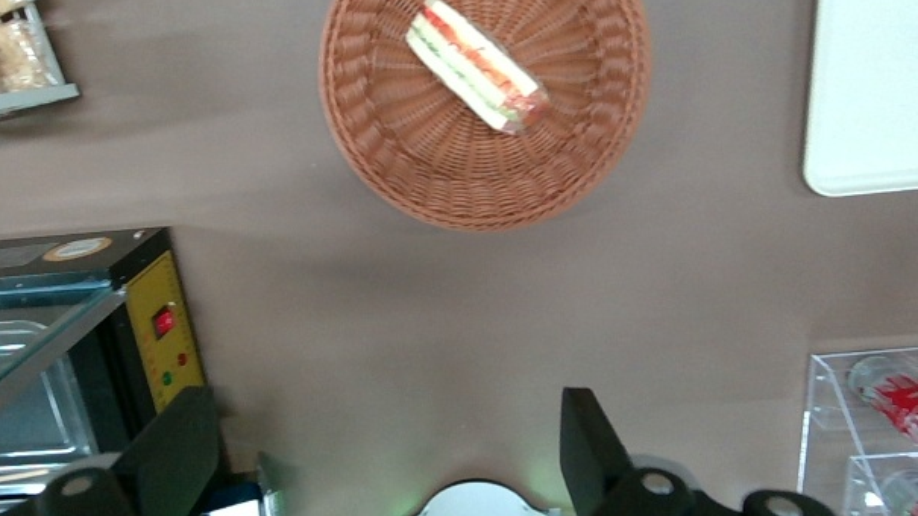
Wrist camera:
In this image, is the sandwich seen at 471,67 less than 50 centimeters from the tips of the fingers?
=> Yes.
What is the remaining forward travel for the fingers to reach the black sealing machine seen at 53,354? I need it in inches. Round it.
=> Close to 11 inches.
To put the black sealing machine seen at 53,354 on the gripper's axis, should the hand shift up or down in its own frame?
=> To aim directly at the black sealing machine seen at 53,354, the end effector must shift, in its own frame, down.
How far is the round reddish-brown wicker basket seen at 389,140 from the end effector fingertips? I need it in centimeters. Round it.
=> It measures 44 centimeters.
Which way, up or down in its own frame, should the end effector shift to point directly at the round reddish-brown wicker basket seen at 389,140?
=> In the gripper's frame, pointing straight at the round reddish-brown wicker basket seen at 389,140 requires the gripper to move up.
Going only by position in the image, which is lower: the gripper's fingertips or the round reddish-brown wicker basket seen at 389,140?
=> The gripper's fingertips are lower in the image.
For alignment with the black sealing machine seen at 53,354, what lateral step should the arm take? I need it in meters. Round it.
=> Roughly 0.28 meters to the left for the black sealing machine seen at 53,354.
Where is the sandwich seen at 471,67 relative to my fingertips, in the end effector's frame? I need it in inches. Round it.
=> Using the gripper's own axes, the move from the fingertips to the sandwich seen at 471,67 is 2 inches to the right, 4 inches up and 13 inches forward.
